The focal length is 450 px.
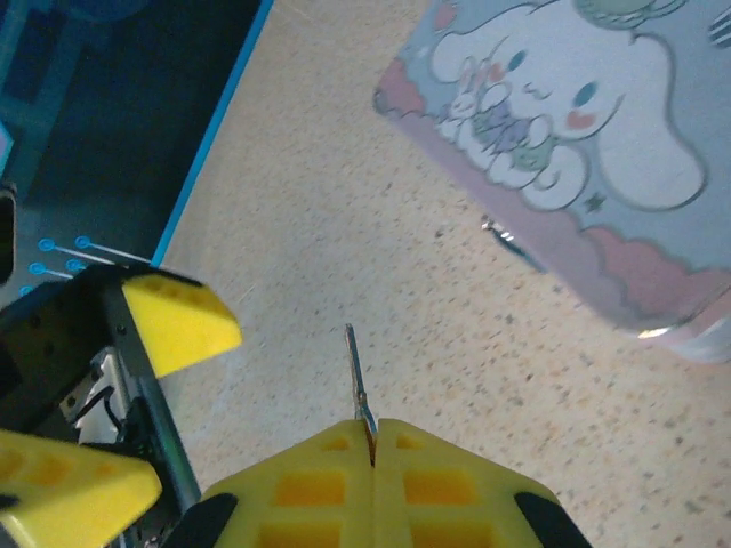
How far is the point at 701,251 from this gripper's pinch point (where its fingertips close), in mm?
87

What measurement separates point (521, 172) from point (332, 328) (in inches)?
7.69

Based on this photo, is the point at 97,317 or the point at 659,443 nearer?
the point at 659,443

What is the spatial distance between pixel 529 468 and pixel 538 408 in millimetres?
26

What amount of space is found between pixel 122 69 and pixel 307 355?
1.704 ft

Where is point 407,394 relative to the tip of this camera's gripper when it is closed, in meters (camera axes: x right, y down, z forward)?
(0.021, 0.030, 0.156)

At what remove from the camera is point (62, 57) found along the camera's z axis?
1.829 feet

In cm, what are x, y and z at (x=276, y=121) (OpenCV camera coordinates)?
(-9.6, -16.8, 47.6)

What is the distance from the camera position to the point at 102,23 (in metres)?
0.567

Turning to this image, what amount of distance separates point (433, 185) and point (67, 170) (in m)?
0.559

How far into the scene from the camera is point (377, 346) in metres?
0.276

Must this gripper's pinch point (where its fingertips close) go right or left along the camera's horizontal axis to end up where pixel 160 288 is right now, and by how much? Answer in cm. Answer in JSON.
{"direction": "left", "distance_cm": 10.7}

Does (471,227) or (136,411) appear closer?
(471,227)

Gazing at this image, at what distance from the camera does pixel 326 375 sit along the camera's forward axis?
30.5cm

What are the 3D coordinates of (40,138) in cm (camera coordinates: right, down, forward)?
(-42.4, -18.2, 57.3)

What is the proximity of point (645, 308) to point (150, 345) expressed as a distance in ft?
0.738

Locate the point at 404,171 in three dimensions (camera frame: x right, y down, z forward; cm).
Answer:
(2.5, -7.2, 30.2)

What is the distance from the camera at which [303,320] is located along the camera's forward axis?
0.341 metres

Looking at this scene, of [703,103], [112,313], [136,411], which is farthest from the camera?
[136,411]

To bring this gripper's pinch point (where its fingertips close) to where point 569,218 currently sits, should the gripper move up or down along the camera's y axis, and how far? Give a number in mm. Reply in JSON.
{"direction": "up", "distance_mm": 52}

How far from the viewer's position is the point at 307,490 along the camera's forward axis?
0.073 m

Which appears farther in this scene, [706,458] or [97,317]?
[97,317]

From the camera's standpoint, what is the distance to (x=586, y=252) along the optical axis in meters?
0.122

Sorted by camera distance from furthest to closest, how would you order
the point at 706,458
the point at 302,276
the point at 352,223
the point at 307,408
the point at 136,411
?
1. the point at 136,411
2. the point at 302,276
3. the point at 352,223
4. the point at 307,408
5. the point at 706,458

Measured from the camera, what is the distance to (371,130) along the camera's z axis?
0.343 metres

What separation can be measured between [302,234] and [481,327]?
19.7 cm

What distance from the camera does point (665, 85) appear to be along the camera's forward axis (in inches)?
4.67
